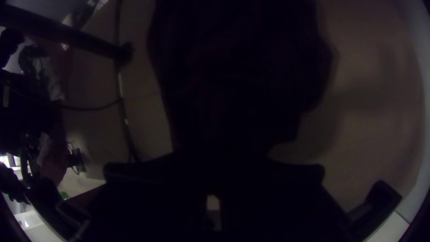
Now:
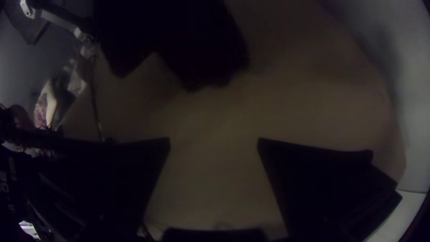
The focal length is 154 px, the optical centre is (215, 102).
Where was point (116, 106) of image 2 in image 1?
[146, 8]
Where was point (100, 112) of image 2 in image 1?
[123, 17]
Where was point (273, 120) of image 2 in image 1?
[340, 58]
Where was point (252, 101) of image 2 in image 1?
[322, 29]
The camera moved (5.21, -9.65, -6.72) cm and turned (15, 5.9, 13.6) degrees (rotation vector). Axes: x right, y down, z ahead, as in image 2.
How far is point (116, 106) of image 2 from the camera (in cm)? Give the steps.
Match in image 1: (146, 8)
Lens distortion: too large to triangulate
Depth by eye: about 34.7 cm
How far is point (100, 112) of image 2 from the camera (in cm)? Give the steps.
Match in image 1: (123, 17)
Lens distortion: too large to triangulate
Depth by eye: about 35.4 cm
